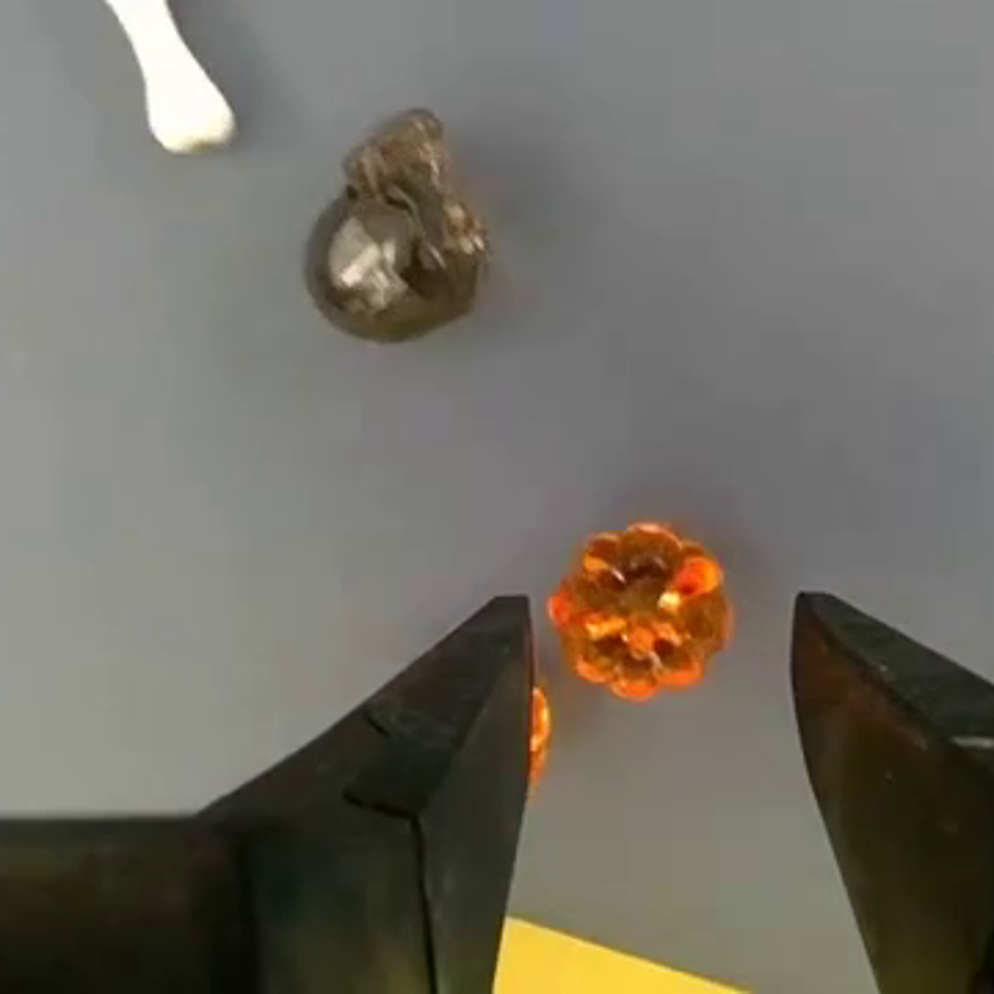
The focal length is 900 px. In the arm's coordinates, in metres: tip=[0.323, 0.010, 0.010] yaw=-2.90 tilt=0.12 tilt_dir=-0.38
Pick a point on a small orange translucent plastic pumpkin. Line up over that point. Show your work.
Small orange translucent plastic pumpkin: at (639, 608)
Spot straight below the gripper: (664, 628)
Offset right in the image ~ -0.004 m
Offset up in the image ~ 0.002 m
Image right, in the arm's axes = (cos(yaw), sin(yaw)) = (cos(-2.90), sin(-2.90)) = (-0.971, -0.239)
Image up, in the arm's axes = (-sin(yaw), cos(yaw)) = (0.239, -0.971)
Move = offset right * image right + offset up * image up = -0.004 * (-0.971, -0.239) + 0.002 * (0.239, -0.971) = (0.004, -0.001) m
Target = tip + move = (0.323, 0.010) + (0.004, -0.001) = (0.327, 0.009) m
Length of the move = sqrt(0.004**2 + (-0.001)**2) = 0.004 m
Lined up to begin with (within 0.02 m)? 0.004 < 0.02, so yes
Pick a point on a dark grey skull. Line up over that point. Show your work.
Dark grey skull: at (393, 260)
Spot straight below the gripper: (664, 628)
Offset right in the image ~ -0.031 m
Offset up in the image ~ 0.046 m
Image right, in the arm's axes = (cos(yaw), sin(yaw)) = (cos(-2.90), sin(-2.90)) = (-0.971, -0.239)
Image up, in the arm's axes = (-sin(yaw), cos(yaw)) = (0.239, -0.971)
Move = offset right * image right + offset up * image up = -0.031 * (-0.971, -0.239) + 0.046 * (0.239, -0.971) = (0.041, -0.037) m
Target = tip + move = (0.323, 0.010) + (0.041, -0.037) = (0.364, -0.027) m
Length of the move = sqrt(0.041**2 + (-0.037)**2) = 0.055 m
Lined up to begin with (within 0.02 m)? 0.055 >= 0.02, so no
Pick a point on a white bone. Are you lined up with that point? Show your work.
White bone: at (172, 73)
Spot straight below the gripper: (664, 628)
Offset right in the image ~ -0.058 m
Offset up in the image ~ 0.066 m
Image right, in the arm's axes = (cos(yaw), sin(yaw)) = (cos(-2.90), sin(-2.90)) = (-0.971, -0.239)
Image up, in the arm's axes = (-sin(yaw), cos(yaw)) = (0.239, -0.971)
Move = offset right * image right + offset up * image up = -0.058 * (-0.971, -0.239) + 0.066 * (0.239, -0.971) = (0.072, -0.050) m
Target = tip + move = (0.323, 0.010) + (0.072, -0.050) = (0.395, -0.040) m
Length of the move = sqrt(0.072**2 + (-0.050)**2) = 0.088 m
Lined up (within 0.02 m)? 0.088 >= 0.02, so no
